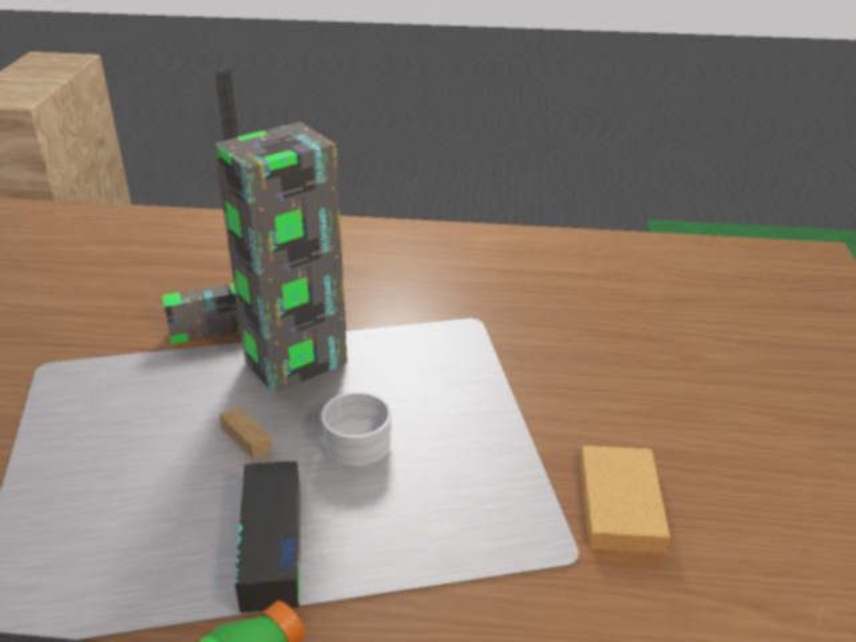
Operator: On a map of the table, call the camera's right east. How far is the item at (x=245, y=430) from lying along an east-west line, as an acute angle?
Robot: 48°
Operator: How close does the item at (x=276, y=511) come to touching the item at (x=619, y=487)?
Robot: 22.3 centimeters
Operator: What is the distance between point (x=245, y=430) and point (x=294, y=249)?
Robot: 16.3 centimeters
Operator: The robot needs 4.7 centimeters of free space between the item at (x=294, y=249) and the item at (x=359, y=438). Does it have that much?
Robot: Yes
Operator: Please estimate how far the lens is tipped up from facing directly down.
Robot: 55°
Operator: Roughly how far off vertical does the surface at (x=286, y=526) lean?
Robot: 90°
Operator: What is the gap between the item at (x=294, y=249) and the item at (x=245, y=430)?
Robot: 4.4 centimeters
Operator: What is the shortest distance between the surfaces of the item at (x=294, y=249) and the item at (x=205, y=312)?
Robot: 5.0 centimeters
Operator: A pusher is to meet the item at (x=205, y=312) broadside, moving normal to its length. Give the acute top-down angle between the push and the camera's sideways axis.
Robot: 70°
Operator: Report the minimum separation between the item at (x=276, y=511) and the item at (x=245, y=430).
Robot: 3.7 centimeters
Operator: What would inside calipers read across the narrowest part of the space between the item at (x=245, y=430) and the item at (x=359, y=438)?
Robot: 4.5 centimeters
